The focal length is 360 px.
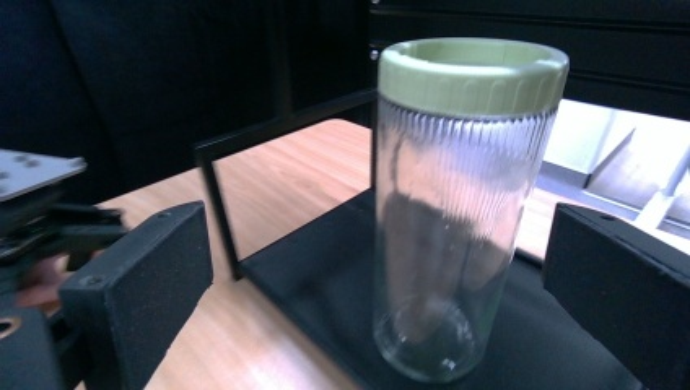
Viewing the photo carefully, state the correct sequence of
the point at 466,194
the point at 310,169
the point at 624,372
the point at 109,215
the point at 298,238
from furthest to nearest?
the point at 310,169 → the point at 298,238 → the point at 109,215 → the point at 624,372 → the point at 466,194

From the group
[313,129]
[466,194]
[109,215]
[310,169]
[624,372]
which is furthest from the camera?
[313,129]

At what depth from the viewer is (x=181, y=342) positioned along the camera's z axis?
282 mm

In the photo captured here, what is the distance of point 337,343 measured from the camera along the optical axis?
0.858ft

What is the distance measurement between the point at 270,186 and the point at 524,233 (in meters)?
0.315

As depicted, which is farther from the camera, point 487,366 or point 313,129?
point 313,129

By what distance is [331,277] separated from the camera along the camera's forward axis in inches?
12.54

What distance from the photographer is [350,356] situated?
0.252m

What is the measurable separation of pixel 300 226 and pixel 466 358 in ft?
0.753

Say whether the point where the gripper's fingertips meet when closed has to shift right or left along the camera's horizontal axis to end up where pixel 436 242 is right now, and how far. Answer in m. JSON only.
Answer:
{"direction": "right", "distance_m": 0.040}

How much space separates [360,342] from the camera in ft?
0.856

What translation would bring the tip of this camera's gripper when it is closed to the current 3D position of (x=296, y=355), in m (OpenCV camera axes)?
(-0.045, 0.116, 0.156)

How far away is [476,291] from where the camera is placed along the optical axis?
0.658ft

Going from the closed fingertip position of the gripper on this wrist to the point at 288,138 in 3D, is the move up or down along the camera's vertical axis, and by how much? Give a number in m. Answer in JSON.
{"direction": "up", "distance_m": 0.104}

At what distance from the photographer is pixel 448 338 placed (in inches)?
8.54

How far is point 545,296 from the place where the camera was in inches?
11.38

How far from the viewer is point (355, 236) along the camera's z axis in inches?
14.42

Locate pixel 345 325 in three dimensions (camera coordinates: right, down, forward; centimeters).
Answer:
(0.1, 10.2, 27.3)

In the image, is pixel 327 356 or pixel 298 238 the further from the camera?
pixel 298 238

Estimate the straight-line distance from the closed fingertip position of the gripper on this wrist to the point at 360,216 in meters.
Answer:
0.282

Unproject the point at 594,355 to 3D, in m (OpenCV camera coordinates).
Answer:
(0.175, 0.113, 0.246)

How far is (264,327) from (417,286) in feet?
0.492

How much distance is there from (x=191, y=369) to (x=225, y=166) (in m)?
0.334

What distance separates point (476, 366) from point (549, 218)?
0.744ft

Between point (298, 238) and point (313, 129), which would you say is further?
point (313, 129)

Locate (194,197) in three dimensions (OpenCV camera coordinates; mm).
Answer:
(-195, 4, 460)

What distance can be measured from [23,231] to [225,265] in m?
0.158
